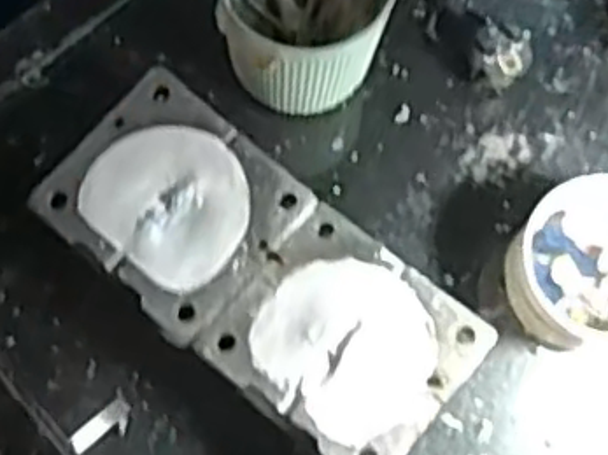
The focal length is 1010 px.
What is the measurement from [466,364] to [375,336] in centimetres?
5.3

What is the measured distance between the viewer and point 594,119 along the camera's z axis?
2.138 feet

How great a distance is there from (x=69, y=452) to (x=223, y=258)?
0.146 metres

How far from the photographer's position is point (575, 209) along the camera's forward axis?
24.59 inches

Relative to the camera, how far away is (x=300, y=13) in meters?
0.600

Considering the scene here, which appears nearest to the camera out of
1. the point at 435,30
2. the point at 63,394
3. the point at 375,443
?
the point at 375,443

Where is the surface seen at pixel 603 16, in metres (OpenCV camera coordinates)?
(0.192, -0.136, 0.663)

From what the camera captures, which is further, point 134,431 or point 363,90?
point 363,90

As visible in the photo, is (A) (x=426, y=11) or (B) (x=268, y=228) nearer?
(B) (x=268, y=228)

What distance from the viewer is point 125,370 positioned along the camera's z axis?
60.1cm

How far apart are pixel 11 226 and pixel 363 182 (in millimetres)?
220

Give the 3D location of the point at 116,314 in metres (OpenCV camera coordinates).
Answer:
(-0.113, 0.053, 0.608)

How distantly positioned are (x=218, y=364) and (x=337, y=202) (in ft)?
0.444

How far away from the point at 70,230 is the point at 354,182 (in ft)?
0.581

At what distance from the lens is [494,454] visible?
59.7cm

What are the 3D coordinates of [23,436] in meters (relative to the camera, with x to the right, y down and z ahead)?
(-0.165, 0.123, 0.587)

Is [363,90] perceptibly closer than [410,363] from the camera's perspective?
No

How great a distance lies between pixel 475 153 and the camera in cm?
64.0

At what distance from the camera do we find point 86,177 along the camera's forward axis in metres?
0.587

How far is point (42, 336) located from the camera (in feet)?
1.985

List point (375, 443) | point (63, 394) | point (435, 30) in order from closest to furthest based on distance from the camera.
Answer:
point (375, 443) → point (63, 394) → point (435, 30)

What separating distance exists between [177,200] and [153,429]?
0.135 meters

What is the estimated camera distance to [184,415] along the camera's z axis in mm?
593
